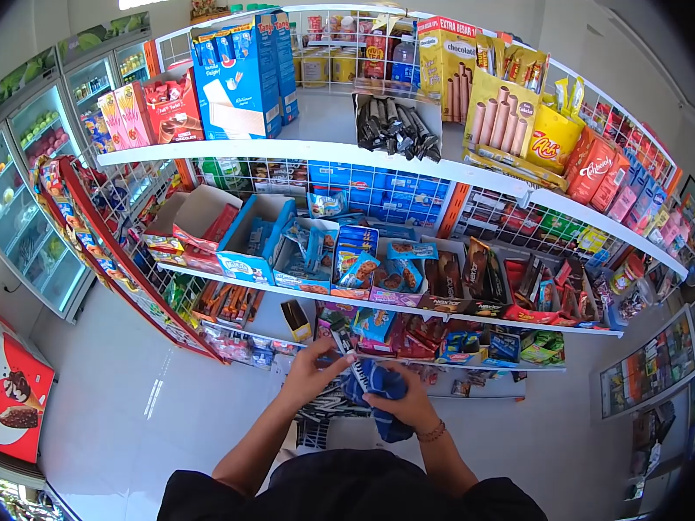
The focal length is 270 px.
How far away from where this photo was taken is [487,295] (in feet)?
1.975

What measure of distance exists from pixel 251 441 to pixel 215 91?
1.625ft

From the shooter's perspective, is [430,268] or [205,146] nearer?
[205,146]

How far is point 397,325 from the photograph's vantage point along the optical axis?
92.2cm

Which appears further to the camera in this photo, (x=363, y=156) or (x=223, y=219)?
(x=223, y=219)

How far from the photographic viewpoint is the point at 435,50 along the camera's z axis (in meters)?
0.347

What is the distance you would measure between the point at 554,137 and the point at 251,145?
523mm

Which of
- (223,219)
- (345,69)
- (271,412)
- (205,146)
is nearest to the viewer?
(271,412)

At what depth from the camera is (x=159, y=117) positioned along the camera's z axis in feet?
1.017

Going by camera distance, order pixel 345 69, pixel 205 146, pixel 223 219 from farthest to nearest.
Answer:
pixel 223 219, pixel 345 69, pixel 205 146

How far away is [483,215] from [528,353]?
62.7cm

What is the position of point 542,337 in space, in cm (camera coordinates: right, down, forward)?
(77.0, 30.0, 81.0)

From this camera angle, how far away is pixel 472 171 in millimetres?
336

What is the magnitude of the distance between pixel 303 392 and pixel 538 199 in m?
0.457

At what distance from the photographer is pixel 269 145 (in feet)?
1.152

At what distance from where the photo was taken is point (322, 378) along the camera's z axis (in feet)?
1.102

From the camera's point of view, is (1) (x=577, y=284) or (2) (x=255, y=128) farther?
(1) (x=577, y=284)

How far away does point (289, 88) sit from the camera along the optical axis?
364 millimetres

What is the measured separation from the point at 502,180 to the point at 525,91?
0.495 ft

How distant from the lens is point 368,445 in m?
0.746

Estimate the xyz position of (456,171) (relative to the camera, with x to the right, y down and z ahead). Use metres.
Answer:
(0.155, -0.125, 0.338)

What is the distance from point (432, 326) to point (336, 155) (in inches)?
31.67

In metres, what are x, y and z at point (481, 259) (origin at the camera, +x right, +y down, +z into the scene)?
(0.355, -0.002, 0.642)
